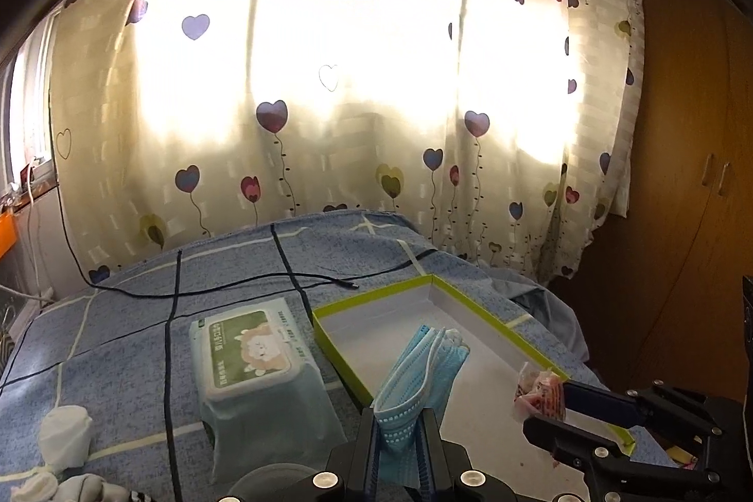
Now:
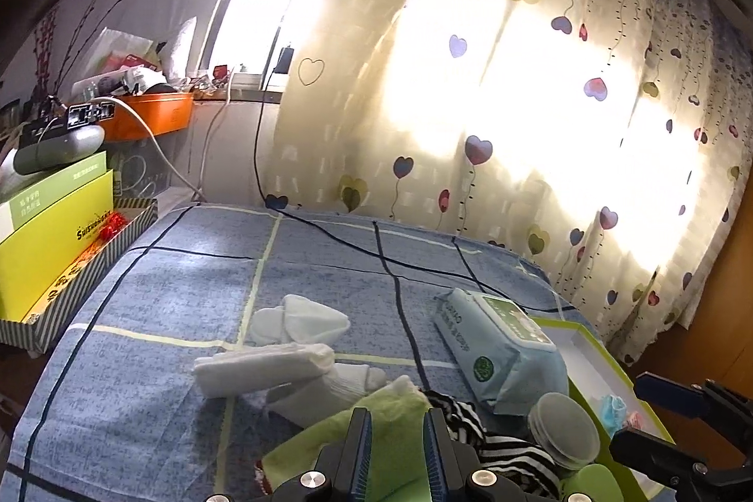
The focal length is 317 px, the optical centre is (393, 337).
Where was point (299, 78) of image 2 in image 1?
[60, 155]
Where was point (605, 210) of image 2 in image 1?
[470, 114]
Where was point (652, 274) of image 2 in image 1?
[560, 167]
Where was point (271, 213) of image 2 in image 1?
[89, 293]
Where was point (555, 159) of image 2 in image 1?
[373, 82]
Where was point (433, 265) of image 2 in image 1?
[237, 275]
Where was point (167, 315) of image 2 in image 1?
[13, 452]
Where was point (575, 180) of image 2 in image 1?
[409, 96]
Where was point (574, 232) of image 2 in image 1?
[428, 154]
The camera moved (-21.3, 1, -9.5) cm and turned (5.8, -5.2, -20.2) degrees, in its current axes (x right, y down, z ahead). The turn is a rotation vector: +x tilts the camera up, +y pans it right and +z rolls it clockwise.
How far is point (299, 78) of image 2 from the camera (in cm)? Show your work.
Match in image 1: (60, 155)
Lens distortion: too large to triangulate
Depth ≈ 36.8 cm
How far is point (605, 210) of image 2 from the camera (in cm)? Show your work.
Match in image 1: (470, 114)
Lens distortion: too large to triangulate
Depth ≈ 68.0 cm
